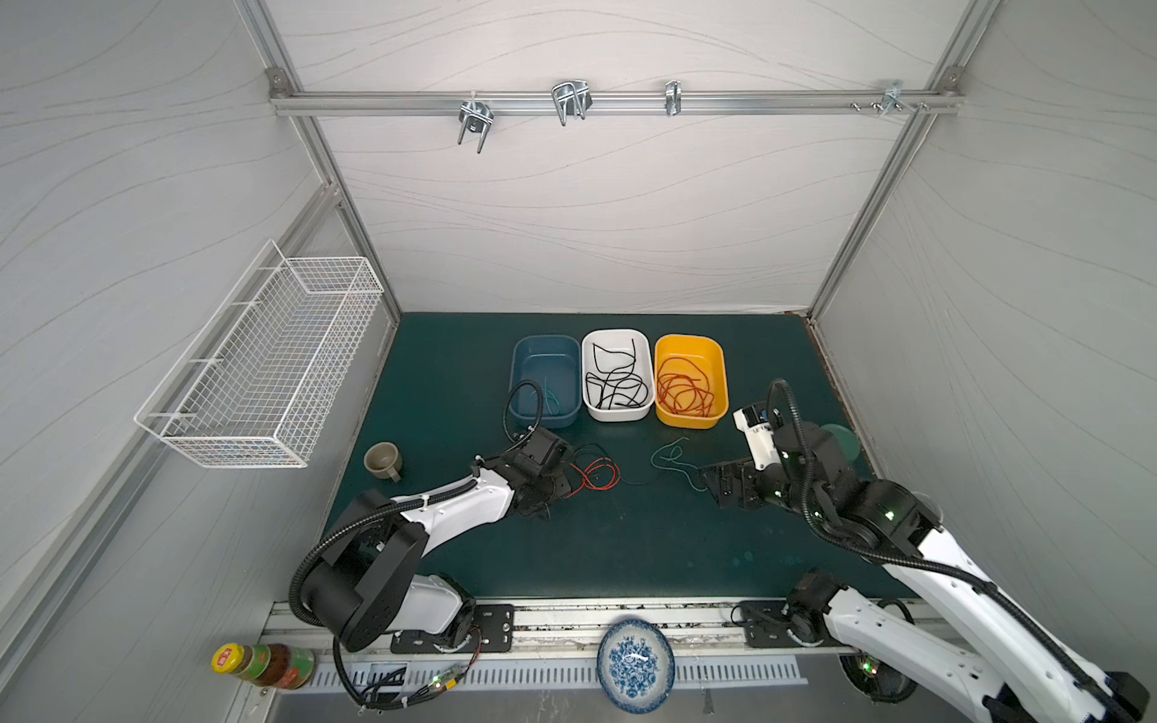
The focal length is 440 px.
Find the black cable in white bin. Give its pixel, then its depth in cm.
(614, 383), 106.9 cm
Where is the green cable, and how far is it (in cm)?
(679, 472), 93.2 cm
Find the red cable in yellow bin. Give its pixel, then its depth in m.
(684, 388), 1.070 m
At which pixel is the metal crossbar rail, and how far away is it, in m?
(476, 106), 0.790 m
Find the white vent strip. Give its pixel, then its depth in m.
(501, 673), 0.710 m
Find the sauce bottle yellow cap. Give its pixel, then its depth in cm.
(281, 664), 63.7 cm
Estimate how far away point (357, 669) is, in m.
0.71
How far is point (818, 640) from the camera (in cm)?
67.0
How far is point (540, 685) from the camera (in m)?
0.70
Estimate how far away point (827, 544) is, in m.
0.50
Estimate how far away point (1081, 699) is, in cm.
39.6
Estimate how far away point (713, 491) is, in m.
0.67
